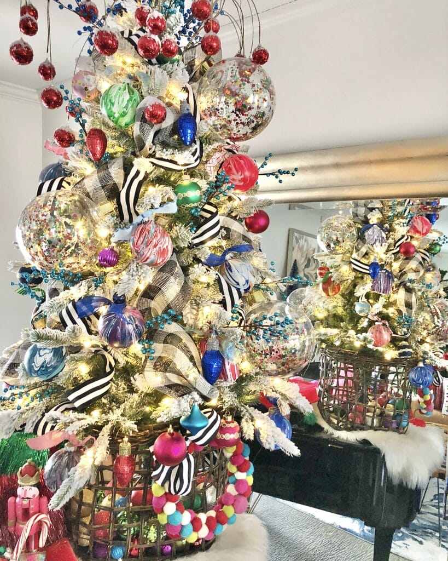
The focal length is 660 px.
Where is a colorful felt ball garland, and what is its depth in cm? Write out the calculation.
Position in the image: (219, 512)
Endpoints: (166, 531), (253, 469)
Size in the image = sqrt((253 - 166)^2 + (531 - 469)^2) = 107 px
Actual size ≈ 22.1 cm
Depth = focal length * actual size / size in the image = 660 * 22.1 / 107 = 136.3 cm
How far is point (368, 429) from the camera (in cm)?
195.2
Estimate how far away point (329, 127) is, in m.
1.97
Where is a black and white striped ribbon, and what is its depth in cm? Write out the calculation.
Position in the image: (131, 193)
Endpoints: (124, 221), (136, 165)
Size in the image = sqrt((136 - 124)^2 + (221 - 165)^2) = 57 px
Actual size ≈ 11.3 cm
Depth = focal length * actual size / size in the image = 660 * 11.3 / 57 = 130.8 cm
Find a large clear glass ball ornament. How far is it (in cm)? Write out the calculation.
Position in the image: (62, 231)
Endpoints: (17, 227), (106, 235)
Size in the image = sqrt((106 - 17)^2 + (235 - 227)^2) = 89 px
Actual size ≈ 17.2 cm
Depth = focal length * actual size / size in the image = 660 * 17.2 / 89 = 127.6 cm
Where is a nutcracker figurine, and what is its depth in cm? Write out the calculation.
Position in the image: (27, 504)
Endpoints: (25, 549), (29, 459)
Size in the image = sqrt((29 - 25)^2 + (549 - 459)^2) = 90 px
Actual size ≈ 17.2 cm
Depth = focal length * actual size / size in the image = 660 * 17.2 / 90 = 126.1 cm
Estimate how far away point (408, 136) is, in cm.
179.9
